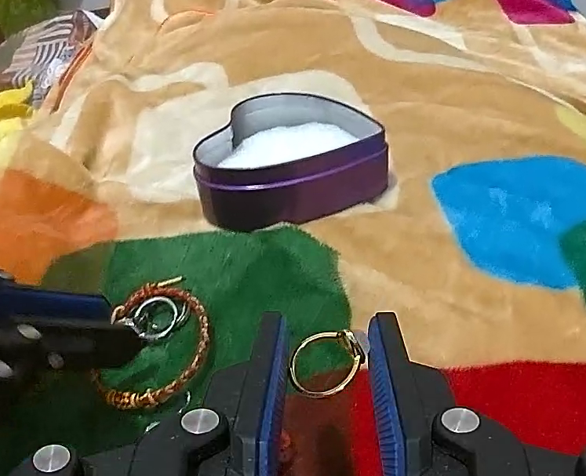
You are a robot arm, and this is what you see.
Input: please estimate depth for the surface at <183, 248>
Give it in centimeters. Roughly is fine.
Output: 24 cm
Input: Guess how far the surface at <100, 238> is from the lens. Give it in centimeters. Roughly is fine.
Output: 25 cm
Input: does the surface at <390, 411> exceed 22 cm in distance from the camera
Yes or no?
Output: No
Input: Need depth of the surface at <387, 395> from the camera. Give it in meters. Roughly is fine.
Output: 0.09 m
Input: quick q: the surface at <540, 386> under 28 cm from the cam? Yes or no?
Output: Yes
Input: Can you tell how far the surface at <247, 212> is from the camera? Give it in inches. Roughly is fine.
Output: 9 in
